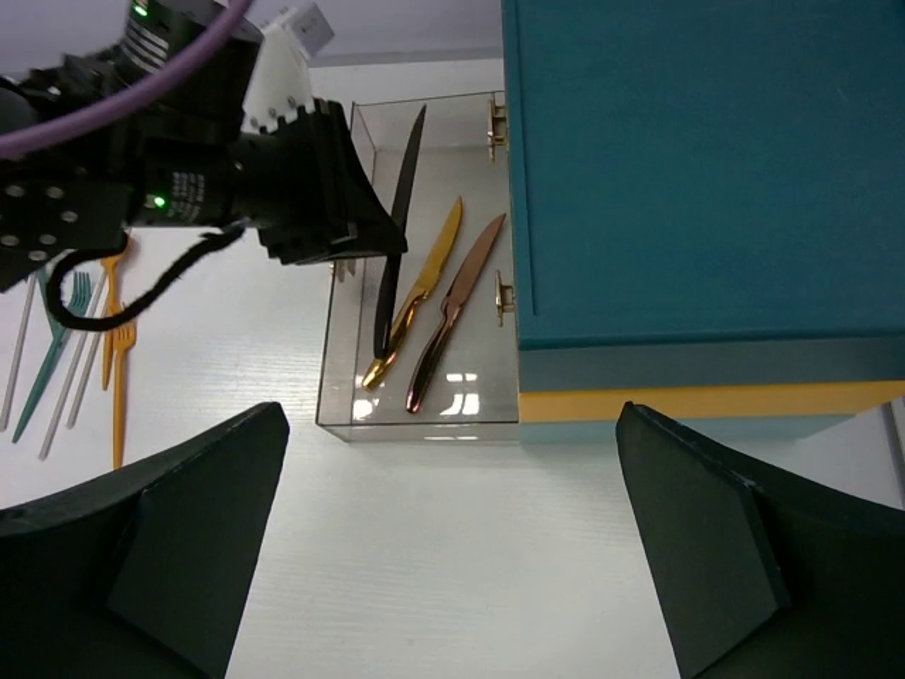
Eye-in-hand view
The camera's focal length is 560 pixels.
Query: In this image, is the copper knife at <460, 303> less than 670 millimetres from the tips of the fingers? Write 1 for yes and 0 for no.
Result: 1
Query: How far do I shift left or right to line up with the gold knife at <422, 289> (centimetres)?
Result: left 3
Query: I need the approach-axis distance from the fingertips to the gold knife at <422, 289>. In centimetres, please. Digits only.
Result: 30
